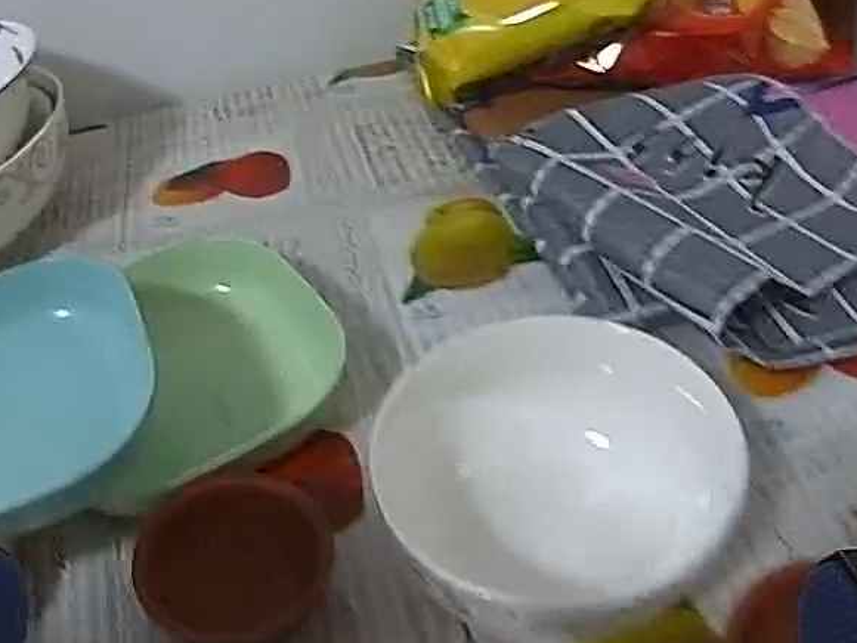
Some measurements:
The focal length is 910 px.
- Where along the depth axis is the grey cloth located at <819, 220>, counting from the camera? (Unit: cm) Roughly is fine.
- 41 cm
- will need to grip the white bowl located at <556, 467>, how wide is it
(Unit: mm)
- 124 mm
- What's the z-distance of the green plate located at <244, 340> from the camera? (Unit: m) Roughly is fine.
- 0.42 m
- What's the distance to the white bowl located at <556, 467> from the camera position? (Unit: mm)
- 336 mm
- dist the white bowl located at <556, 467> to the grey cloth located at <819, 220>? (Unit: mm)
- 191 mm
